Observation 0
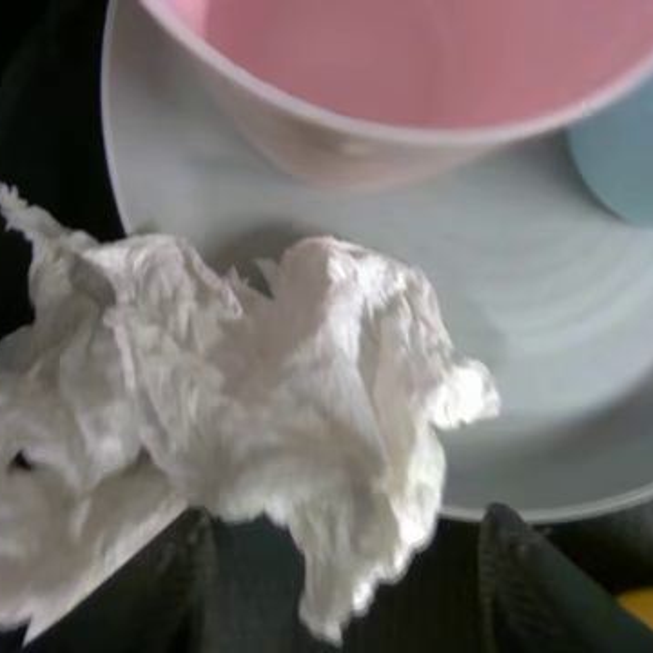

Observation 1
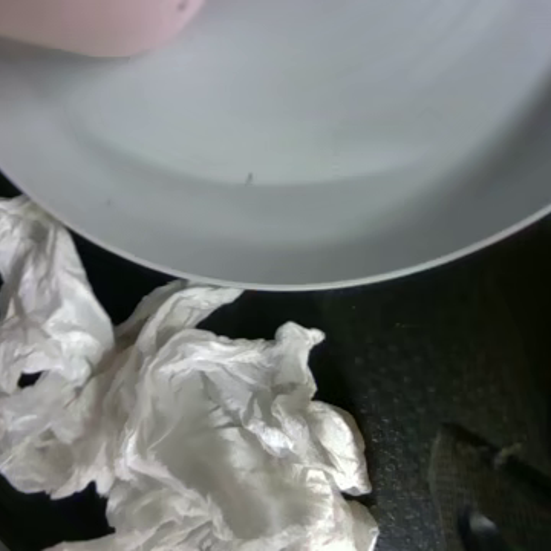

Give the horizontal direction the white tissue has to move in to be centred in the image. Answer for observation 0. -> right
